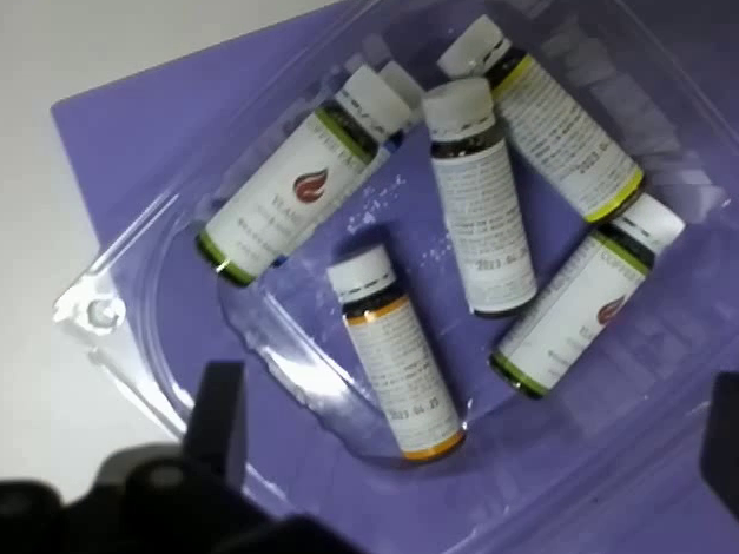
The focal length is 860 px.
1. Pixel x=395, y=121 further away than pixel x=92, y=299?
no
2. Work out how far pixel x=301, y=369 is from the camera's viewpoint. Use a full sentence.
From the viewpoint of this photo, pixel x=301, y=369 is 32.6 cm away.
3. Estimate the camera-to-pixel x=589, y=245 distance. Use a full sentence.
The distance between the lens and pixel x=589, y=245 is 29.8 cm.
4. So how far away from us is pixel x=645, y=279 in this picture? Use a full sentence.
The z-distance from the camera to pixel x=645, y=279 is 30.0 cm.
